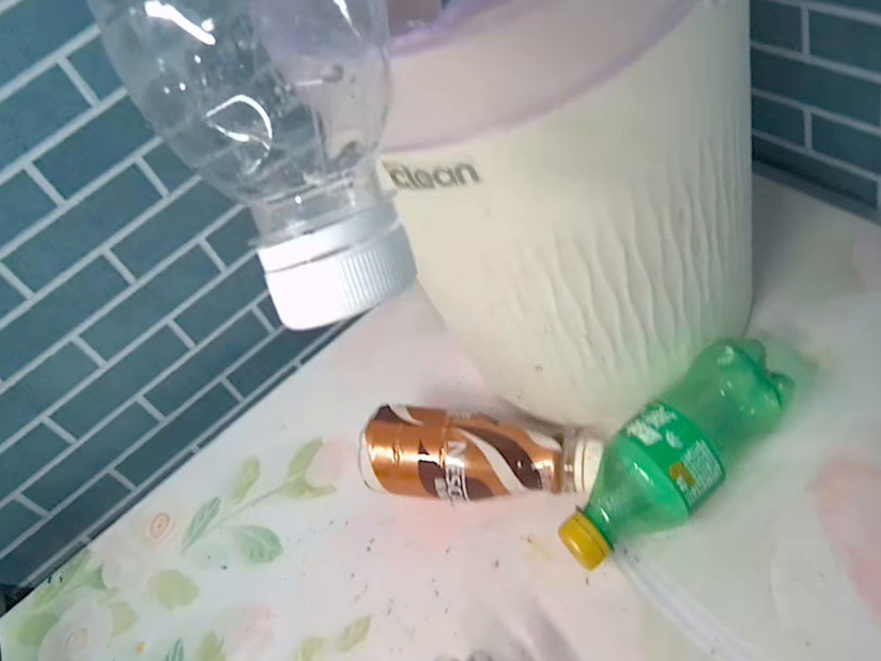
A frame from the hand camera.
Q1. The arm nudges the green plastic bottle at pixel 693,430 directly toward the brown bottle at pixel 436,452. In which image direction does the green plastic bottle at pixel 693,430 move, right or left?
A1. left

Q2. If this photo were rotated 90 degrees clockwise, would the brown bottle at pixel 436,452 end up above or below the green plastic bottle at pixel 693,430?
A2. above

